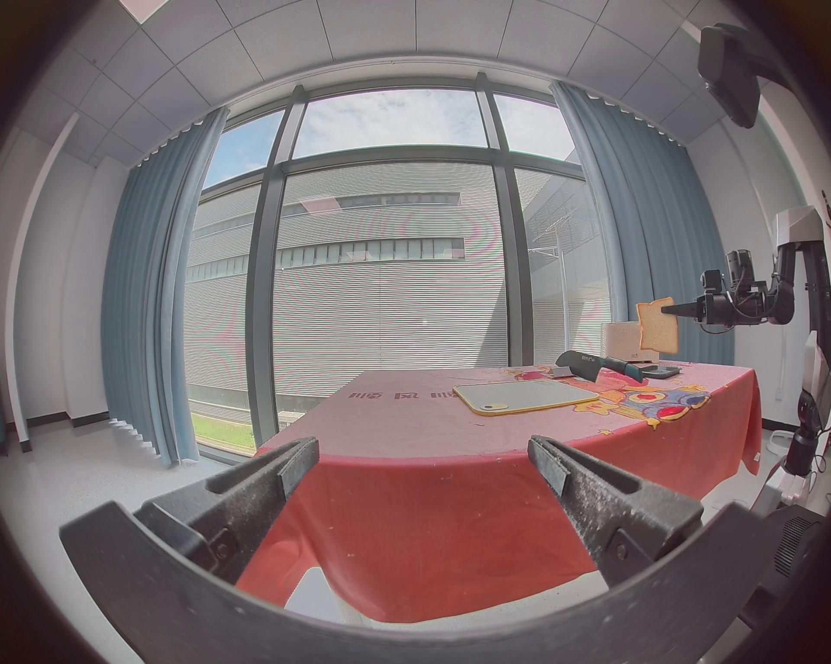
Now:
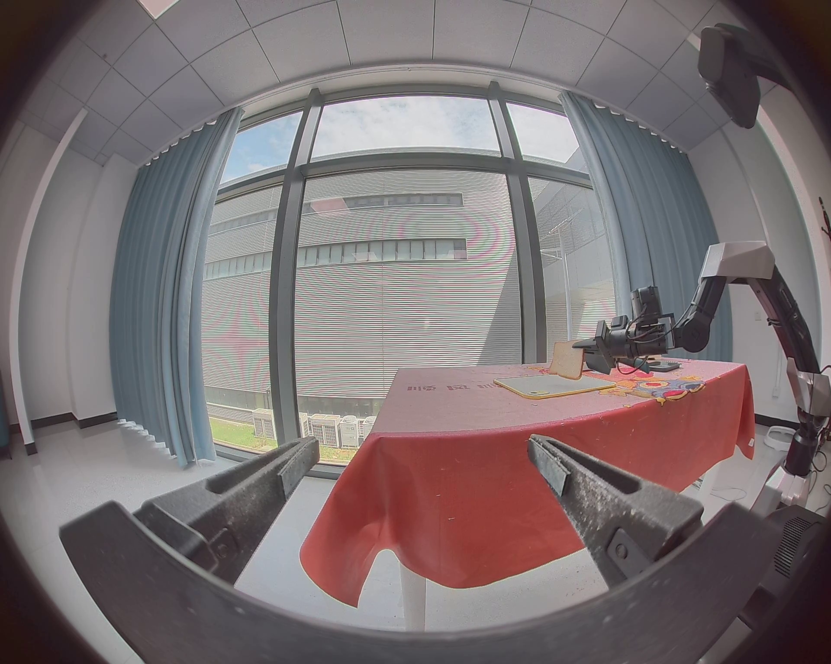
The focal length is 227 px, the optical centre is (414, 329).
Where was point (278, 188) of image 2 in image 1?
[258, 186]
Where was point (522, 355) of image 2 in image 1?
[508, 358]
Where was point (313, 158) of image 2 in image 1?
[295, 155]
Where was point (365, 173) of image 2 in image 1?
[346, 169]
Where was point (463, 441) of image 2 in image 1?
[356, 470]
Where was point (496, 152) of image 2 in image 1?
[483, 143]
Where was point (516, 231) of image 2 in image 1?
[503, 226]
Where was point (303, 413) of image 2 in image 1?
[281, 414]
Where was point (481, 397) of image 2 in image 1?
[423, 410]
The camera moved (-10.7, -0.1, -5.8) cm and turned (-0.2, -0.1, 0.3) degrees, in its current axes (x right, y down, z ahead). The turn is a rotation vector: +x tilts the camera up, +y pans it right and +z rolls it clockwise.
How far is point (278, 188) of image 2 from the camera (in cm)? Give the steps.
Same point in image 1: (258, 186)
Lens distortion: too large to triangulate
Estimated depth ≈ 115.8 cm
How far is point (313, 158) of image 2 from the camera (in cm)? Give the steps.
Same point in image 1: (295, 155)
Lens distortion: too large to triangulate
Estimated depth ≈ 122.3 cm
